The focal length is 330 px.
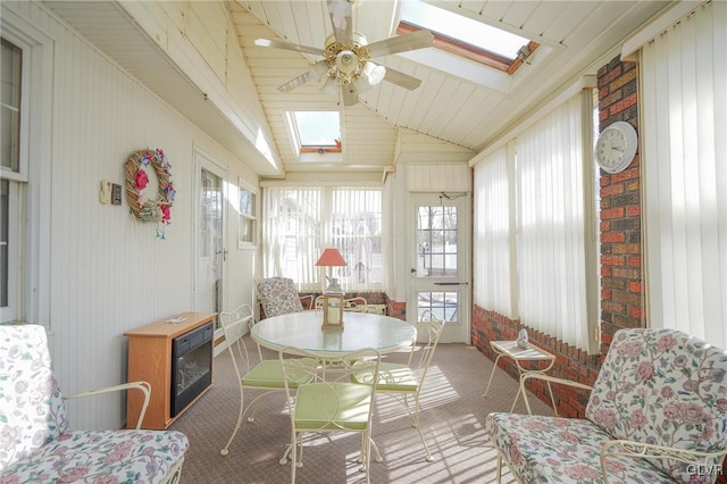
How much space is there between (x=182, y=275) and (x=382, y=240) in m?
3.15

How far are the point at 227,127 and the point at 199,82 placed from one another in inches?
33.7

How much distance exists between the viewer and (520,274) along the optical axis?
3.19m

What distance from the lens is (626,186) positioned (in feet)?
6.76

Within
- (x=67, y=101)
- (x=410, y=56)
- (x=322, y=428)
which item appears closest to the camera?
(x=322, y=428)

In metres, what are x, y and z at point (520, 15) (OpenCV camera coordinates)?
(1.05, -1.51, 2.17)

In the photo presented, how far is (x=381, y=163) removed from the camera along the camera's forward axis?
5.46m

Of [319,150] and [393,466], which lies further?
[319,150]

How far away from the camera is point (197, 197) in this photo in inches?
138

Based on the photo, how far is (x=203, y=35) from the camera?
9.31ft

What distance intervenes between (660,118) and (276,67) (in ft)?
12.7

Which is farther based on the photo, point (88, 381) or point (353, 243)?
point (353, 243)

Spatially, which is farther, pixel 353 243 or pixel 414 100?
pixel 353 243

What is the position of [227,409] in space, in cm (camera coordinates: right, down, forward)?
(-111, 137, 268)

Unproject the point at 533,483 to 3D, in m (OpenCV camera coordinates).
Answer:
(0.69, 0.98, 1.32)

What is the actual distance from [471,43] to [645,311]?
2.57m

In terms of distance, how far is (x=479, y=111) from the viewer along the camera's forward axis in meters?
3.53

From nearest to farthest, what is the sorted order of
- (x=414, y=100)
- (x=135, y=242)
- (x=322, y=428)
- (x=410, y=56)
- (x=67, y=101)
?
(x=322, y=428) → (x=67, y=101) → (x=135, y=242) → (x=410, y=56) → (x=414, y=100)

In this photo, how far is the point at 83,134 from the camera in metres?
2.05

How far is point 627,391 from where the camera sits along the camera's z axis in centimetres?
155

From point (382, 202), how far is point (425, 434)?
12.6ft

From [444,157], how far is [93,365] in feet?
14.0

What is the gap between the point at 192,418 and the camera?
2.52 meters
